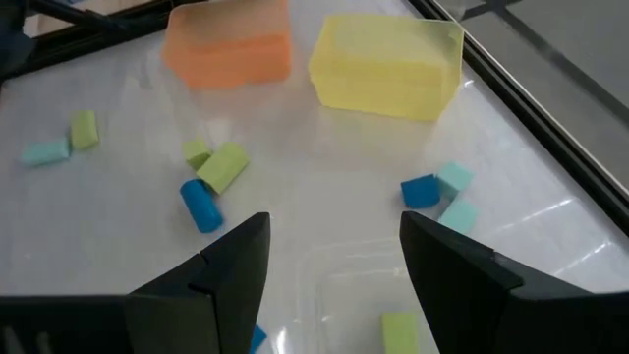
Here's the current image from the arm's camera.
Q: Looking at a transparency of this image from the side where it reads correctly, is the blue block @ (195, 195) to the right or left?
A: left
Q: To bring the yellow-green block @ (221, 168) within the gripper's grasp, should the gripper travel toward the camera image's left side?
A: yes
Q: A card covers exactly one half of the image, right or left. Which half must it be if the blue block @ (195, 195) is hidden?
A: left
